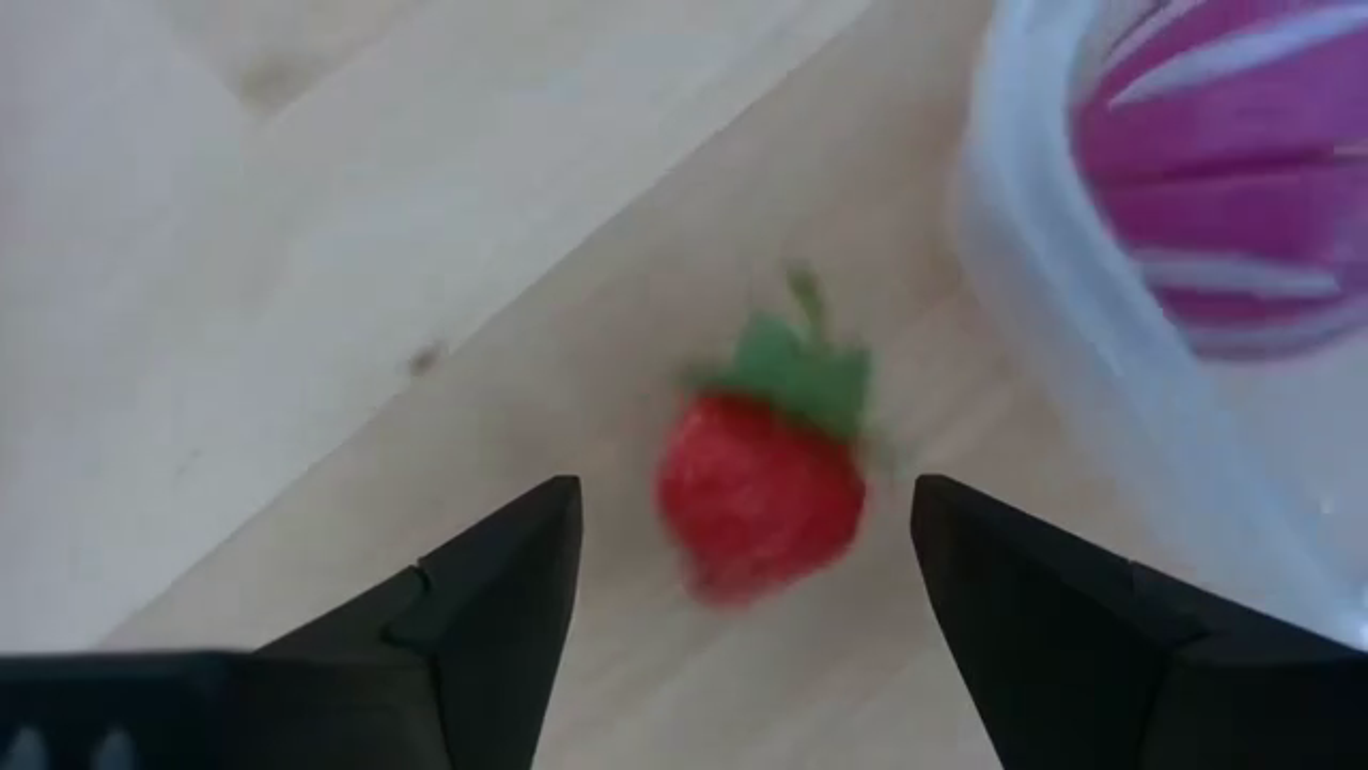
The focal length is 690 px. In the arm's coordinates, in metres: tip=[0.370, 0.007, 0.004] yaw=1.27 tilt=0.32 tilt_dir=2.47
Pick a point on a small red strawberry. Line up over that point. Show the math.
Small red strawberry: pixel (764, 490)
Where the gripper would land: (753, 512)
Offset right in the picture ~ -0.001 m
Offset up in the picture ~ 0.006 m
Picture right, in the arm's axes = (cos(yaw), sin(yaw)) = (cos(1.27), sin(1.27)) = (0.296, 0.955)
Picture up, in the arm's axes = (-sin(yaw), cos(yaw)) = (-0.955, 0.296)
Move = offset right * picture right + offset up * picture up = -0.001 * (0.296, 0.955) + 0.006 * (-0.955, 0.296) = (-0.006, 0.001) m
Goal = tip + move = (0.370, 0.007) + (-0.006, 0.001) = (0.364, 0.008) m
Length of the move = sqrt((-0.006)**2 + 0.001**2) = 0.006 m
Lined up before the move (within 0.02 m)? 0.006 < 0.02, so yes
